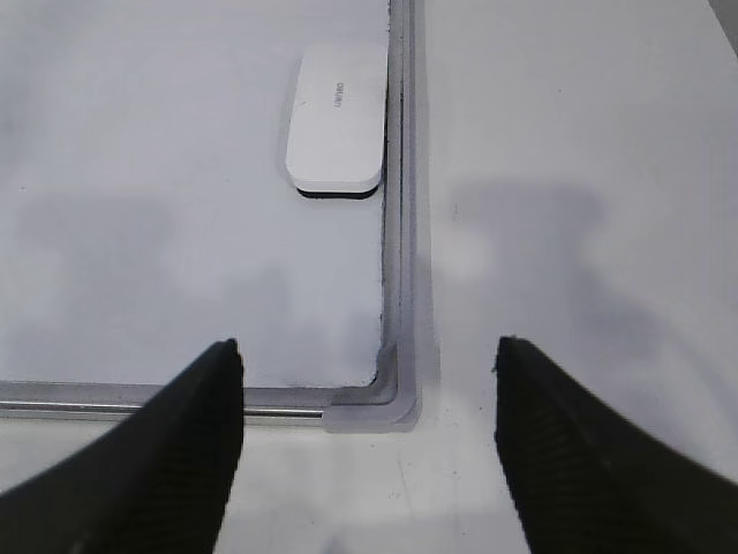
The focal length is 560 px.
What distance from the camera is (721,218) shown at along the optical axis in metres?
0.356

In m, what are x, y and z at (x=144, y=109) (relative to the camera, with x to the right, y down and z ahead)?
(-0.169, -0.109, 0.423)

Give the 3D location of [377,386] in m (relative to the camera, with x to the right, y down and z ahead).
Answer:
(0.003, 0.066, 0.289)

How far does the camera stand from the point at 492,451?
0.285m

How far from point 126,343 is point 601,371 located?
10.31 inches

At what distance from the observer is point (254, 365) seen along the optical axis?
31.0 centimetres

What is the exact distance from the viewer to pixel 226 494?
0.360 ft

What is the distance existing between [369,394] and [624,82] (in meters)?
0.307

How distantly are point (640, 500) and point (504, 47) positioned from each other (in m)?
0.436

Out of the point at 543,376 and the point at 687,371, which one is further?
the point at 687,371

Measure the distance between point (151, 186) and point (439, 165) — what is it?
195 millimetres

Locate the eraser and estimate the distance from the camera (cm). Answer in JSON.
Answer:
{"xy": [336, 117], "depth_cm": 37.6}

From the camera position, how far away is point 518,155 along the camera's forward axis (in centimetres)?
39.0

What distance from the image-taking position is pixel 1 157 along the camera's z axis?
400mm

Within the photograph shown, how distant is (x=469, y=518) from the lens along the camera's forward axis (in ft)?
0.882

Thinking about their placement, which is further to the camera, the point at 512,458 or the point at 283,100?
the point at 283,100

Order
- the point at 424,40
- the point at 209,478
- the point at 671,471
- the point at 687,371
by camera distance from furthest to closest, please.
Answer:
the point at 424,40 → the point at 687,371 → the point at 209,478 → the point at 671,471

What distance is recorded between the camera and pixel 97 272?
34.7 centimetres
